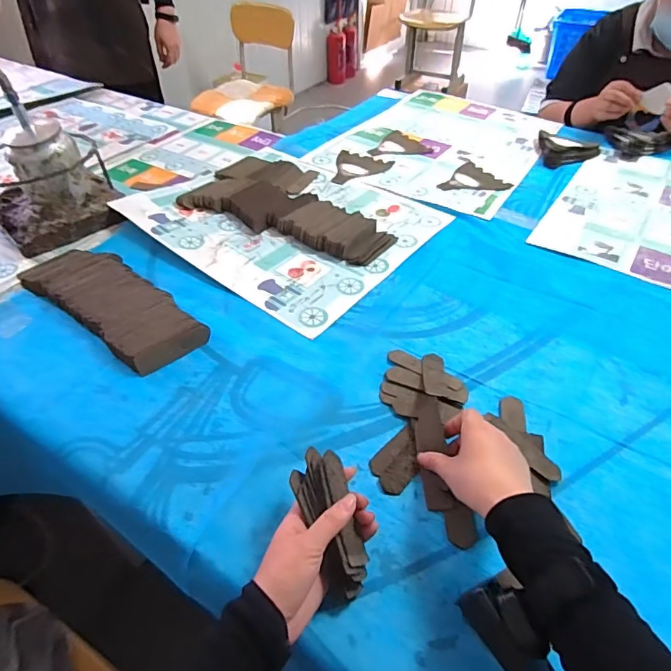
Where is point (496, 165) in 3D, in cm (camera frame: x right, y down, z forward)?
(32.2, -34.1, 94.1)

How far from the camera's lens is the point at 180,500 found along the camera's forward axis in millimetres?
460

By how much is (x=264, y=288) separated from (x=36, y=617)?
21.93 inches

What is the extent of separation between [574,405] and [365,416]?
0.236 metres

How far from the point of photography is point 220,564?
418mm

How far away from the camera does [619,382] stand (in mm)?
547

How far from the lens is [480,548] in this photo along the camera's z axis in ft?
1.386

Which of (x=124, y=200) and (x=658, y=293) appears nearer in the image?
(x=658, y=293)

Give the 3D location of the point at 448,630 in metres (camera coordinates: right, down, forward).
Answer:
(0.091, 0.238, 0.379)

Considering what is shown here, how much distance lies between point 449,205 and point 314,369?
43.6cm

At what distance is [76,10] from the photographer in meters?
1.348

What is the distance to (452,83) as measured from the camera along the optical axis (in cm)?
251.9

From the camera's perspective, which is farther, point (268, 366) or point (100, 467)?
point (268, 366)

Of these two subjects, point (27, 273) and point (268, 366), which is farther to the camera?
point (27, 273)

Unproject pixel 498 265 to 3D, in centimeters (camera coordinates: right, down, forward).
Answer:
(24.3, -10.4, 70.2)

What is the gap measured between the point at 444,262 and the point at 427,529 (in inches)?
15.86

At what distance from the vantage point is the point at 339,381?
56.1 centimetres

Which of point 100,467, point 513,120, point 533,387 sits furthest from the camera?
point 513,120

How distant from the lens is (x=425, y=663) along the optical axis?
1.196ft

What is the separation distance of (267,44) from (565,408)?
2213 millimetres

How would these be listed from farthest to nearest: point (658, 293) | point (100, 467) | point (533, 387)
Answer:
point (658, 293) > point (533, 387) > point (100, 467)

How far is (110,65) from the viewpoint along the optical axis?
148.3 centimetres

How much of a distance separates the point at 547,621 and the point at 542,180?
81.0cm
